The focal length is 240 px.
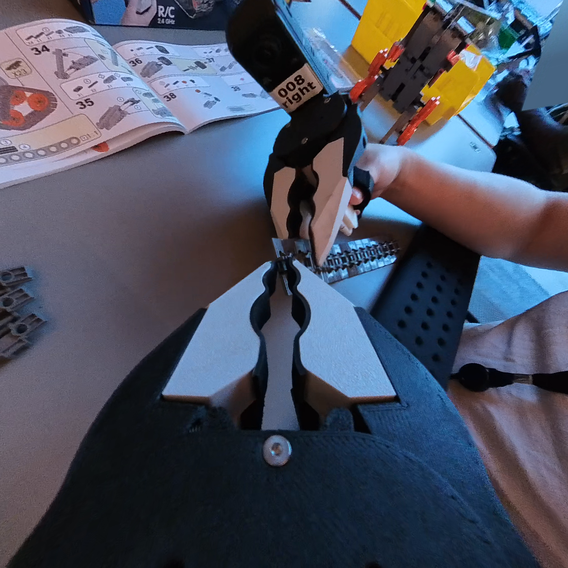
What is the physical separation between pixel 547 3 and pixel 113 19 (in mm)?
4109

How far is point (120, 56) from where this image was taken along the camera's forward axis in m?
0.24

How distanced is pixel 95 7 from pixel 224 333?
39.4cm

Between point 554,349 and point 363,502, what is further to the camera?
point 554,349

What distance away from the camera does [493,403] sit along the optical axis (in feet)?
0.81

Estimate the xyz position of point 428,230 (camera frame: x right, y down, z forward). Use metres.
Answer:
(0.203, -0.075, 0.335)

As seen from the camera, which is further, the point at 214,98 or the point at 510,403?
the point at 214,98

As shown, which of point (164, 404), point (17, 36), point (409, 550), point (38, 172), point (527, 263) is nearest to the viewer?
point (409, 550)

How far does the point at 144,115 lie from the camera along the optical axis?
0.708 ft

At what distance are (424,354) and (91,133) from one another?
0.36 metres

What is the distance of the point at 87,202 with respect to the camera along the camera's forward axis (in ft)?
0.61

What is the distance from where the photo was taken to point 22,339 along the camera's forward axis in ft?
0.44

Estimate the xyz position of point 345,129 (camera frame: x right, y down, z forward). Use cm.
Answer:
(4.8, -12.0, 18.5)

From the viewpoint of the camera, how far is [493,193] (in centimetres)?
29.5

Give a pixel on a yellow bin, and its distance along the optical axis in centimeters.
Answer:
[455,82], 46.9 centimeters

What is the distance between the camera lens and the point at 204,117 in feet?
0.86

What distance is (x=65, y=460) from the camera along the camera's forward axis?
0.13 metres

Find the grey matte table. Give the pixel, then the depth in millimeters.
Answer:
(138,245), 188 millimeters

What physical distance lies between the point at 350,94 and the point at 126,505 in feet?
1.73

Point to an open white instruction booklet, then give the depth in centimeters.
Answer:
(101, 92), 20.9 centimeters
